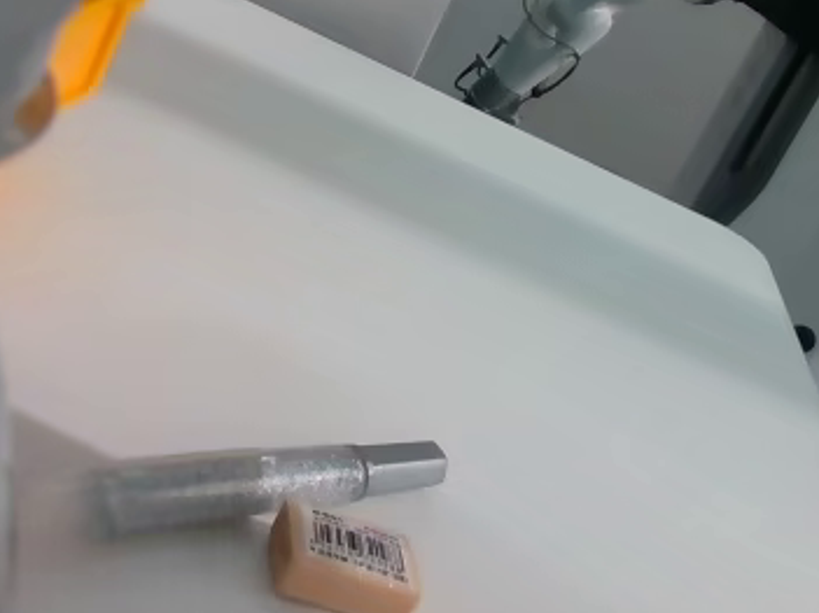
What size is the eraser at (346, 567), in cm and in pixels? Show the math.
Actual size: about 3.5 cm
Endpoints: (269, 543), (418, 591)
Size in pixels = sqrt((418 - 269)^2 + (591 - 543)^2) = 157 px
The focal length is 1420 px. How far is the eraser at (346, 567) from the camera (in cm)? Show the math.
Depth = focal length * actual size / size in pixels = 1420 * 3.5 / 157 = 31.7 cm
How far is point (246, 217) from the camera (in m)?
0.499
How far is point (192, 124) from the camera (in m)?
0.558
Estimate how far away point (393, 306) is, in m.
0.480
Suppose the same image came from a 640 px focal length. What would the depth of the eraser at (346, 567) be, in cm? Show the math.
Depth = focal length * actual size / size in pixels = 640 * 3.5 / 157 = 14.3 cm
